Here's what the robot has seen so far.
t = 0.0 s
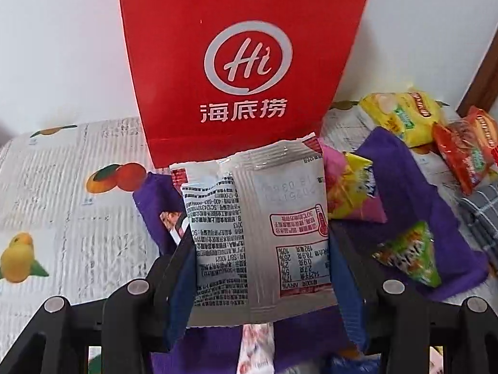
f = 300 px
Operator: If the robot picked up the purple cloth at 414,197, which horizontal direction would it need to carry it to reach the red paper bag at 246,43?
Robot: left
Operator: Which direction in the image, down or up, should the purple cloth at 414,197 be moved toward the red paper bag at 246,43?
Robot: up
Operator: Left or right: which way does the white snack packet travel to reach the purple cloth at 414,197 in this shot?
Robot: right
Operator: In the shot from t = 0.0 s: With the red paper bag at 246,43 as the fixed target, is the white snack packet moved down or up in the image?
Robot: up
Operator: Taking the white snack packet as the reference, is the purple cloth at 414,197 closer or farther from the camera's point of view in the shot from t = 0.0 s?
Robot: farther
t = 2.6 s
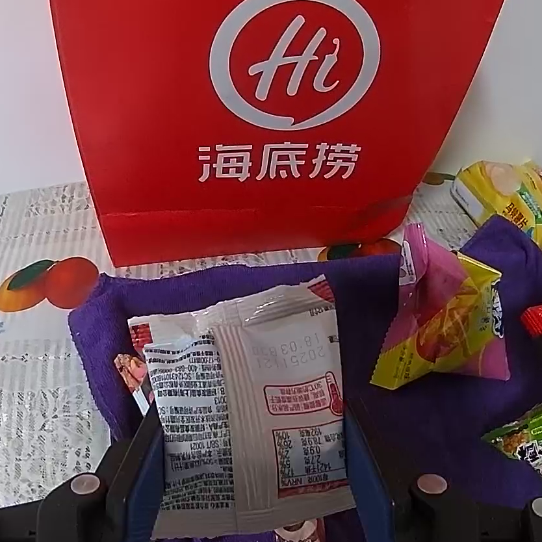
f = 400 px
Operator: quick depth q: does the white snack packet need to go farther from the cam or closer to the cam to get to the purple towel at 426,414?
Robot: farther
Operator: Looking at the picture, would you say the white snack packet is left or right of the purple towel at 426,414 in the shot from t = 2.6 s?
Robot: left
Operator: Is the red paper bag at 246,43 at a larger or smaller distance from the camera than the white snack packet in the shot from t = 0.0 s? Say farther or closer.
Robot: farther
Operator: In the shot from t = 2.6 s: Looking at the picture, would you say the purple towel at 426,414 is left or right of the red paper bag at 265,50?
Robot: right
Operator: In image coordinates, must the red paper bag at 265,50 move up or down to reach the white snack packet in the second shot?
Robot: down
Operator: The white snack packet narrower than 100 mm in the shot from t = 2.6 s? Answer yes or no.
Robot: Yes
